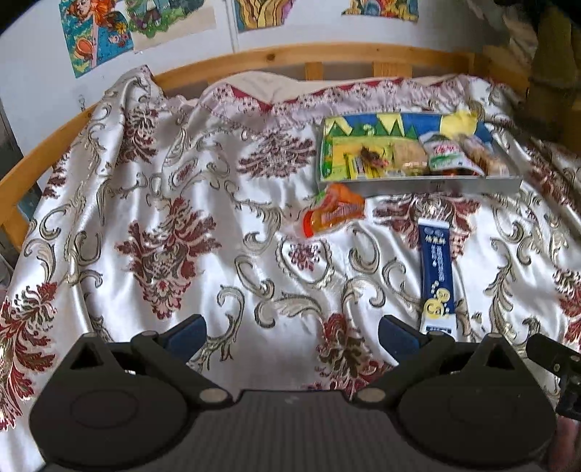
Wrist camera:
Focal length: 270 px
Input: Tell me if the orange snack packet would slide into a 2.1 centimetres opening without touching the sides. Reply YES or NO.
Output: NO
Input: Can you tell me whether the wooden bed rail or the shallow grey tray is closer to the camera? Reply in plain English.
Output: Of the wooden bed rail and the shallow grey tray, the one in front from the camera's view is the shallow grey tray.
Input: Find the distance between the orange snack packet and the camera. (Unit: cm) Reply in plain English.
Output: Seen from the camera, the orange snack packet lies at a depth of 34.0 centimetres.
